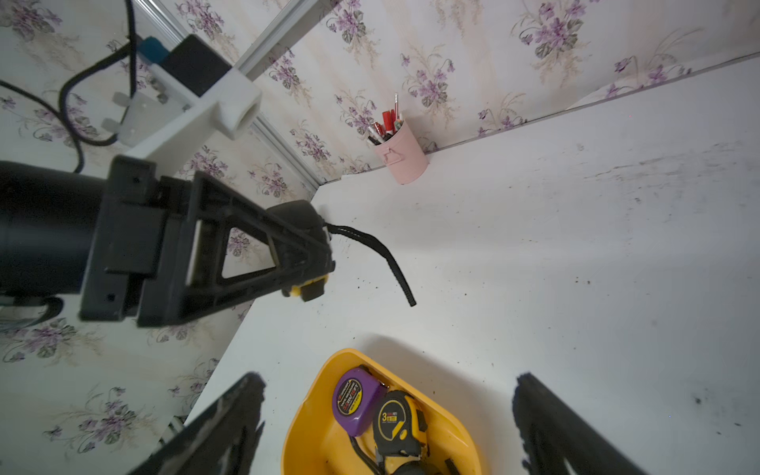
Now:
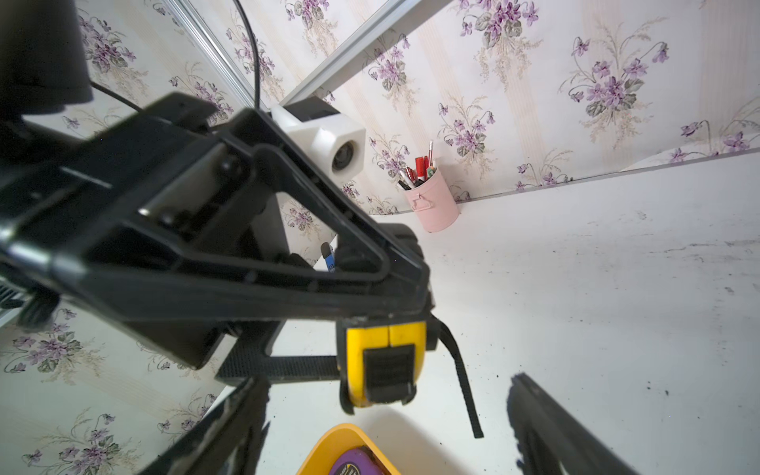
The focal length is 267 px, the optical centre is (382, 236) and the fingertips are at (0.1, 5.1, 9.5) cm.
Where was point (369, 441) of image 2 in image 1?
[365, 357]
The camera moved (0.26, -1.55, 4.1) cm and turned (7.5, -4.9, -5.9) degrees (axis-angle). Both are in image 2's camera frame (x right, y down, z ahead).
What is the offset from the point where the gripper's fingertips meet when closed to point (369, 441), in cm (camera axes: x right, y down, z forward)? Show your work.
Same point in image 1: (365, 357)
Lens distortion: small, but non-square pixels can throw off triangulation
Estimated depth: about 28.9 cm
Right of the camera: about -1.5 cm
Down from the camera: about 20.7 cm
Offset = (right, down, depth) - fingertips = (-1.5, 20.7, 28.9) - (0.1, 5.1, 9.5) = (-1.6, 15.6, 19.4) cm
Would closing now pinch that exact spot? no
